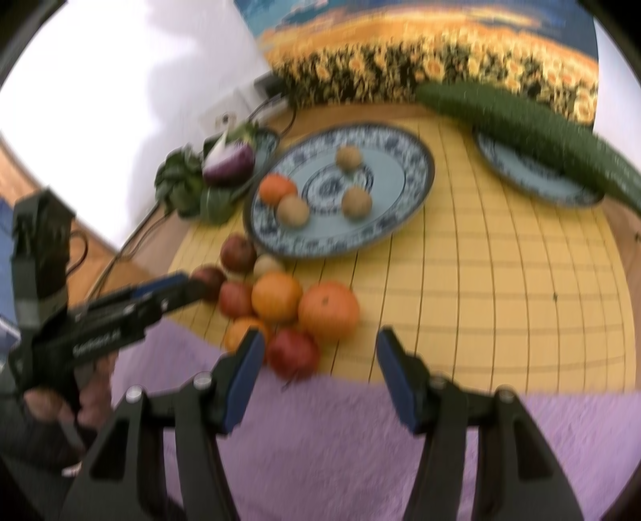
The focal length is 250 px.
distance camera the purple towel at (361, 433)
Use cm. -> Around 10.8 cm.
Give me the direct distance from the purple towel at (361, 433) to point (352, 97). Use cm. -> Best guess: 41.2 cm.
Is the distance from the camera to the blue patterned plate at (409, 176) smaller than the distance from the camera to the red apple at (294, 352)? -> No
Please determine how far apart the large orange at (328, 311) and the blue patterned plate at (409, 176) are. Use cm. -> Estimated: 13.3 cm.
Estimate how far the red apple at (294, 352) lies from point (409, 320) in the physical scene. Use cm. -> Just about 7.0 cm.
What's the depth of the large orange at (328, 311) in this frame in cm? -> Approximately 12.8 cm.
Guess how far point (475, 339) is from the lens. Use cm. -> The camera is 11.6 cm from point (475, 339).
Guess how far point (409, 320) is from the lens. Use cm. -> The camera is 13.8 cm from point (409, 320).
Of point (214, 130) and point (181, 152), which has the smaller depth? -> Point (181, 152) sits closer.
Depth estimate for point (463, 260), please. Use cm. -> About 14.2 cm from the camera.
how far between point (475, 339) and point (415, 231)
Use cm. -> Estimated: 8.7 cm.
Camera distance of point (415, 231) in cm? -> Close to 16.7 cm.
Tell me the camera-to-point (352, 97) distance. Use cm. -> About 31.6 cm from the camera.
